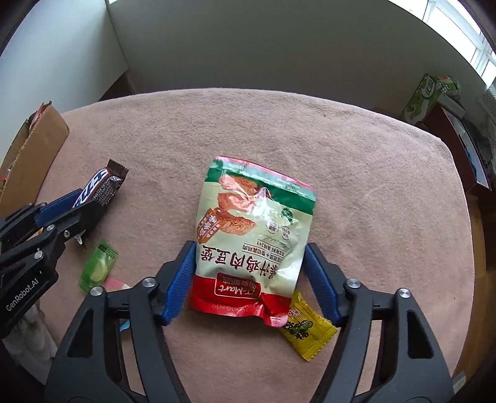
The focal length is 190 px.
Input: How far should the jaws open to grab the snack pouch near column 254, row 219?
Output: Roughly 0.061 m.
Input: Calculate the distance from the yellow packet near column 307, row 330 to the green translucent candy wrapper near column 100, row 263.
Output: Roughly 0.150 m.
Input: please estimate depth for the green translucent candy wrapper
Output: Roughly 0.106 m.
